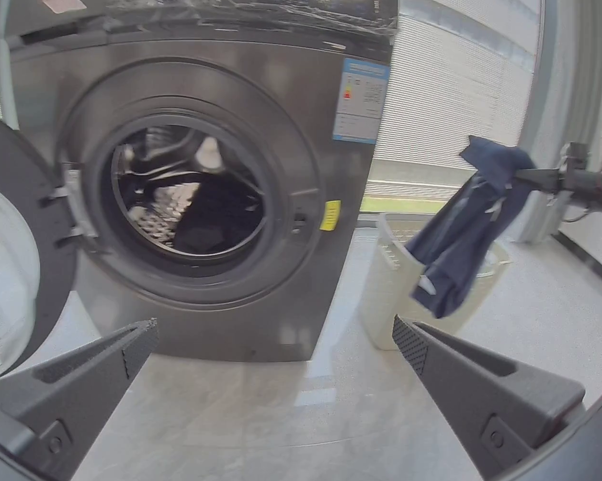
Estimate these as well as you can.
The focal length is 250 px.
- Out of pixel x=346, y=190 and pixel x=217, y=117, which one is the farther away?
- Pixel x=346, y=190.
- Okay, pixel x=374, y=338 versus pixel x=56, y=244: which one's closer to the camera?
- Pixel x=56, y=244.
- How far does the camera sit from pixel x=97, y=243?
- Roughly 36.8 centimeters.
- Out of pixel x=190, y=268 and pixel x=228, y=342, which is closer in?
- Pixel x=190, y=268.
- How far apart, point to point, are pixel x=97, y=243 and pixel x=56, y=244?
- Roughly 8.4 centimeters.
